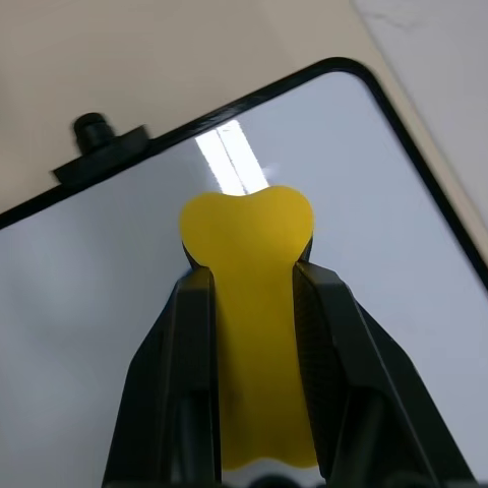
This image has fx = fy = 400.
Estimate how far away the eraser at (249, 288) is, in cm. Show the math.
True span: about 6.1 cm
Edge pixels: (246, 195), (256, 461)
Apparent span = sqrt((256 - 246)^2 + (461 - 195)^2) = 266 px
Distance = focal length * true span / apparent span = 400 * 6.1 / 266 = 9.2 cm
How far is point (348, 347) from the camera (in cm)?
6.6
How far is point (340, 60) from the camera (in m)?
0.13
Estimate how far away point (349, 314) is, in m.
0.07
